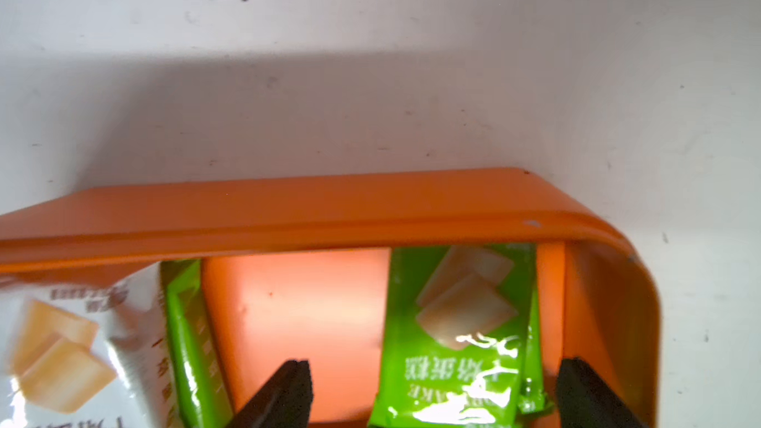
How far does the hand need to go straight ahead to be even with the green packet at (450,338)? [mm] Roughly is fine.
roughly 20 mm
